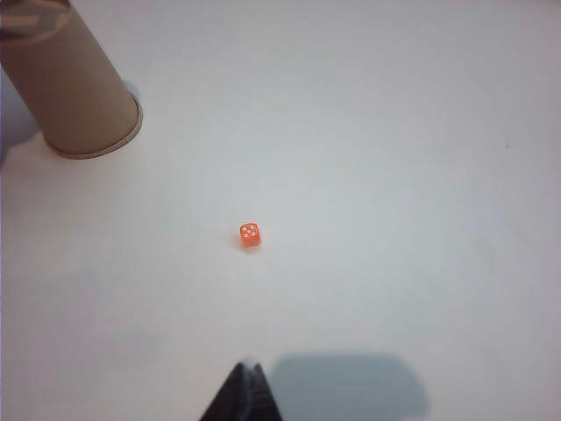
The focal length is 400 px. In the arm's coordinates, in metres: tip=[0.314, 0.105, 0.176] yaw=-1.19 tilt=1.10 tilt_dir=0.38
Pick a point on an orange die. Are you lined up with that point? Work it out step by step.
Orange die: at (248, 230)
Where the gripper would land if lowered vertically: (271, 417)
Error right in the picture ≈ -0.018 m
Error up in the picture ≈ 0.106 m
Picture right, in the arm's axes = (cos(yaw), sin(yaw)) = (cos(-1.19), sin(-1.19)) = (0.372, -0.928)
Picture up, in the arm's axes = (-sin(yaw), cos(yaw)) = (0.928, 0.372)
Move = error right × picture right + error up × picture up = -0.018 × (0.372, -0.928) + 0.106 × (0.928, 0.372) = (0.092, 0.056) m
New position = tip + move = (0.314, 0.105) + (0.092, 0.056) = (0.406, 0.161) m
Length of the move = √(0.092² + 0.056²) = 0.108 m
Lined up (within 0.02 m)? 0.108 ≥ 0.02, so no
